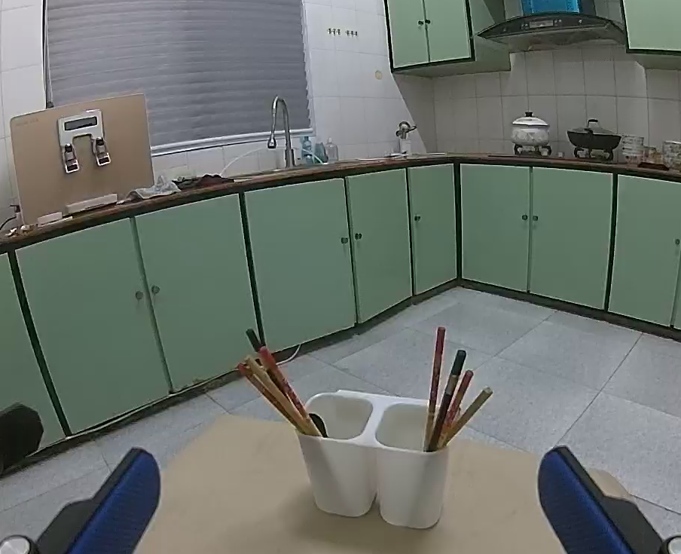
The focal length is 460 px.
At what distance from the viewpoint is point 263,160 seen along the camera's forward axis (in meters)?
2.357

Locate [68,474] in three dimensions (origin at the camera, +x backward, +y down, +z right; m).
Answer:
(-1.258, 0.638, -0.928)

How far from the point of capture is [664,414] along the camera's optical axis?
1.271 metres

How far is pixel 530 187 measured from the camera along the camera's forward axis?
2226 millimetres

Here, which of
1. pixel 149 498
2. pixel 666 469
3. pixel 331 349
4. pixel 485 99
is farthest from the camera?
pixel 485 99

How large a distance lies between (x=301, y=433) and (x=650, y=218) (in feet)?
6.622

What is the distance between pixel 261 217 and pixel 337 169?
1.394ft

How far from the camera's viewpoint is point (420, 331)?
216.0 centimetres

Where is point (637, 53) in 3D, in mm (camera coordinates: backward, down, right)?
(-1671, -1106, 1380)

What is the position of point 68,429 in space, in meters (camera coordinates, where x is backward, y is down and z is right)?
(-1.380, 0.516, -0.980)

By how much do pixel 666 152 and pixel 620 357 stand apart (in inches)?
38.73

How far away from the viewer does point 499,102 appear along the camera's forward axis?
8.992 feet

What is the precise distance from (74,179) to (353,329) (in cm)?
144.2

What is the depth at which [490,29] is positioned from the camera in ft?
7.261

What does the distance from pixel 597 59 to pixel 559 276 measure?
51.83 inches

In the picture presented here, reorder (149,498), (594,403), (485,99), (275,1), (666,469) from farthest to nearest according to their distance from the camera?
(485,99) → (275,1) → (594,403) → (666,469) → (149,498)

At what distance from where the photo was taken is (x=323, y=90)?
99.88 inches

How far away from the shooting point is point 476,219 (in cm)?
255.0

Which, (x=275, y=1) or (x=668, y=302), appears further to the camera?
(x=275, y=1)

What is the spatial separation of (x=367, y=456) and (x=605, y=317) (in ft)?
6.918

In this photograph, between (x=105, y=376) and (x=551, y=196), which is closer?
(x=105, y=376)

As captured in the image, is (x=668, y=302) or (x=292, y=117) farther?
(x=292, y=117)

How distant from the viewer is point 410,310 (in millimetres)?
2418
